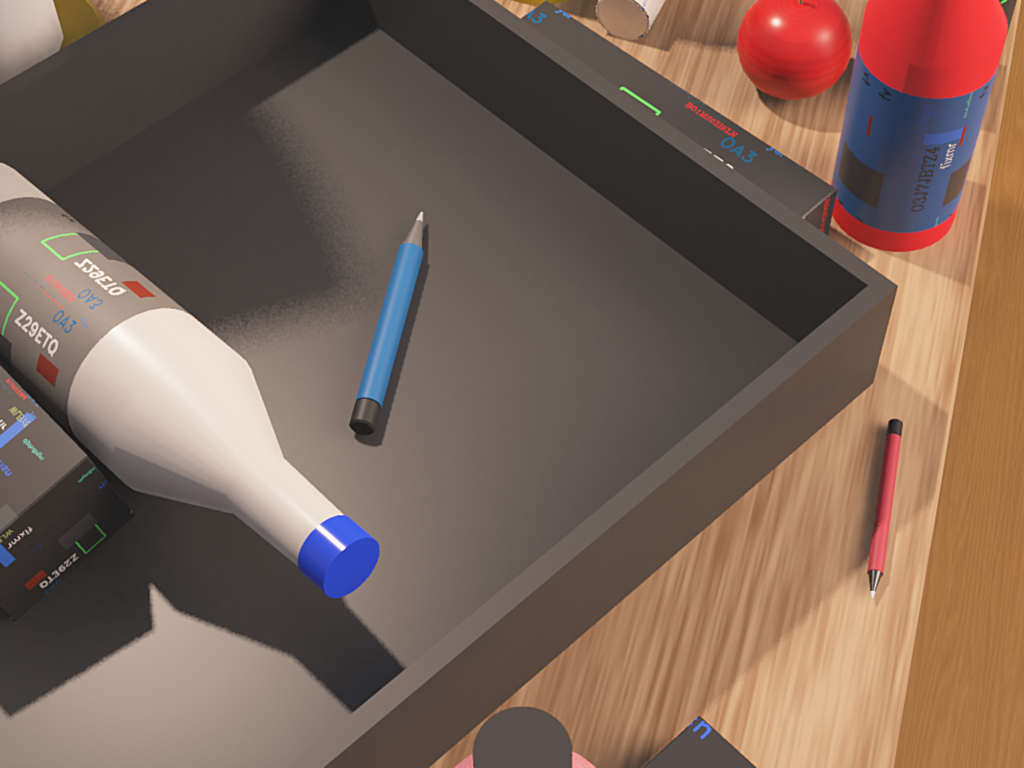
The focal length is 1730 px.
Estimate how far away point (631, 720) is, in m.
0.747
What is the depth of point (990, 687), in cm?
145.4
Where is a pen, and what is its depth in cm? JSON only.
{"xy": [884, 503], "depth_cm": 80.2}
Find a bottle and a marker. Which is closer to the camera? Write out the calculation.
Bottle: at (154, 389), depth: about 73.9 cm
Marker: at (388, 333), depth: about 85.5 cm
Comparison: 73.9 < 85.5
Closer to the camera: bottle
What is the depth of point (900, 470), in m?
0.821
